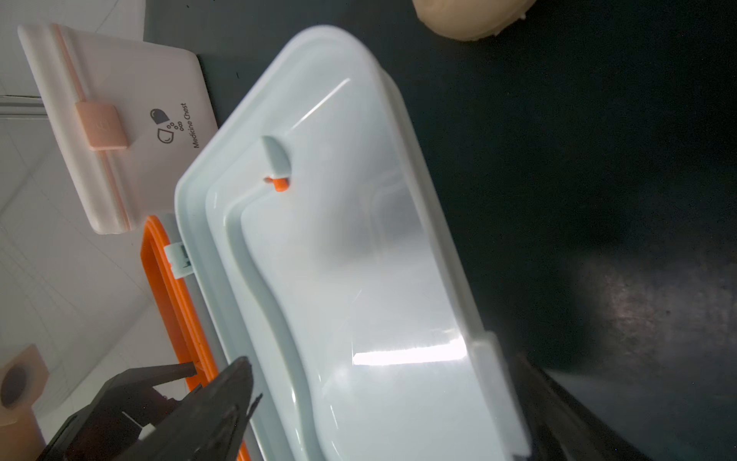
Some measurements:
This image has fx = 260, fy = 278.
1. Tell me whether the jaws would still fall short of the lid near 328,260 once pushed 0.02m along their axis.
Yes
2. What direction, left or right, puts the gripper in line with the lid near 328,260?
left
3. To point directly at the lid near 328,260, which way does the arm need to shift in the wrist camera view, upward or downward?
up
